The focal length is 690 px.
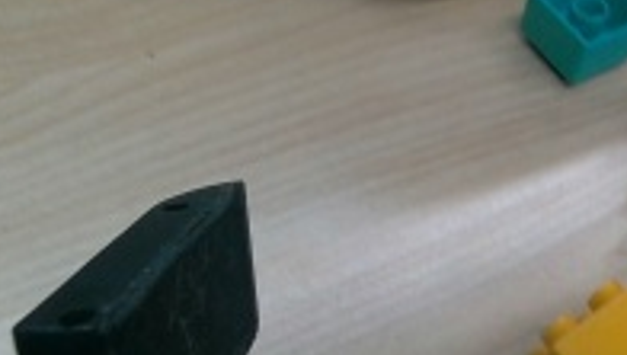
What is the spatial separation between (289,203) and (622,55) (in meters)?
0.127

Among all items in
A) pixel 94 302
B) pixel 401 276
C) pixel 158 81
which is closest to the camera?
pixel 94 302

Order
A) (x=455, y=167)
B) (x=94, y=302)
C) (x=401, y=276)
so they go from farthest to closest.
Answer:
(x=455, y=167)
(x=401, y=276)
(x=94, y=302)

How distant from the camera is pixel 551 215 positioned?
0.667 ft

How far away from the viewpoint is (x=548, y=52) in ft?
0.761

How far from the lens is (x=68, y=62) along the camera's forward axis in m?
0.240

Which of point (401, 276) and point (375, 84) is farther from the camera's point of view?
point (375, 84)

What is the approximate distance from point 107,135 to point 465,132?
11.0 cm

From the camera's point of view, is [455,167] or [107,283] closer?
[107,283]

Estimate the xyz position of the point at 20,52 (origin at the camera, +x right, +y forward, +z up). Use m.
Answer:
(-0.091, 0.242, 0.040)

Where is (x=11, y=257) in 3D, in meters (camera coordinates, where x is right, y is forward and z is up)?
(-0.078, 0.201, -0.021)

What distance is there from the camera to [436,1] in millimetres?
256

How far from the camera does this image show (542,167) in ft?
0.699

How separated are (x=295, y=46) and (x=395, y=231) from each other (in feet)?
0.261

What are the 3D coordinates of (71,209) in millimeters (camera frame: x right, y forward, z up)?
(-65, 209, -9)

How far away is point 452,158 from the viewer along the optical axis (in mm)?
216

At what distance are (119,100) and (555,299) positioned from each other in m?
0.146

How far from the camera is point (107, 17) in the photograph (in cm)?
25.1

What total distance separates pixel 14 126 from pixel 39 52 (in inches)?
1.19

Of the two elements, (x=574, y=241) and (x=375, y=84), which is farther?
(x=375, y=84)

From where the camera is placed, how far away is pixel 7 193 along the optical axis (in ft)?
0.697

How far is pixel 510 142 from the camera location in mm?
219

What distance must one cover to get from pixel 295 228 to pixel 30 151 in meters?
0.081
